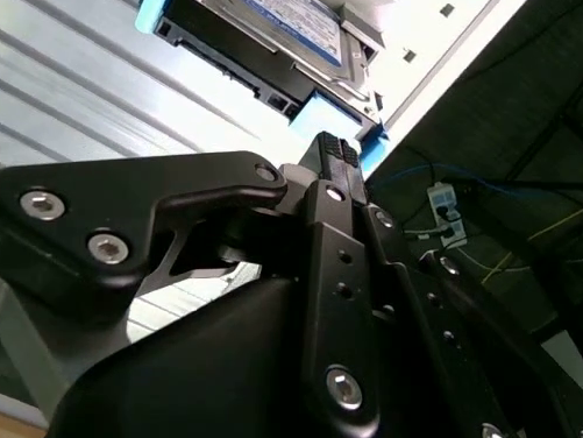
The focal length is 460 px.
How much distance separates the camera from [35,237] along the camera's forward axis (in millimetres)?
68

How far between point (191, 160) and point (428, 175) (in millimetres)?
1312

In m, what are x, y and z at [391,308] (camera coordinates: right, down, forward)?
(0.022, 0.019, 0.101)

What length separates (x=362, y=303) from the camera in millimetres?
85

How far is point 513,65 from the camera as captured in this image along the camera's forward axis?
1.138m

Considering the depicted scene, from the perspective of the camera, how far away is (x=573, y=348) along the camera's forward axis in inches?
61.74

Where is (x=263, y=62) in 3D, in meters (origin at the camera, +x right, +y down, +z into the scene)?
(-0.012, -0.065, 0.189)

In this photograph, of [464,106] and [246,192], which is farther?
[464,106]

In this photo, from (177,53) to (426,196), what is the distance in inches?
45.25

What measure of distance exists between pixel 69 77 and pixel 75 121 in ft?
0.126

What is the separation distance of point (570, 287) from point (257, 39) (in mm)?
1677

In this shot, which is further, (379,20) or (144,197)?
(379,20)

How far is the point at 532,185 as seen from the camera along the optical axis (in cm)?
112.3

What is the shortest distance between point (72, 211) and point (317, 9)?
246 mm

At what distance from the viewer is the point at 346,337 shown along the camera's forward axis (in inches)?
2.96

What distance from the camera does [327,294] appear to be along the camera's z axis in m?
0.082

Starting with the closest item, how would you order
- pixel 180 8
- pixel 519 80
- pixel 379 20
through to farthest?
pixel 180 8 → pixel 379 20 → pixel 519 80

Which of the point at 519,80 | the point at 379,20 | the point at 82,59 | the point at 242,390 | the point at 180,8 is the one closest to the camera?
the point at 242,390

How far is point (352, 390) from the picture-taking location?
0.067 meters

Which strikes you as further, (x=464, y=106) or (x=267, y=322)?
(x=464, y=106)

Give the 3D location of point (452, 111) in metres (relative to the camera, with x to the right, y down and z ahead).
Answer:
(0.433, -0.291, 1.220)

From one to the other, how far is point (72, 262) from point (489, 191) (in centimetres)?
141.8

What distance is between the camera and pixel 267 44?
185 millimetres
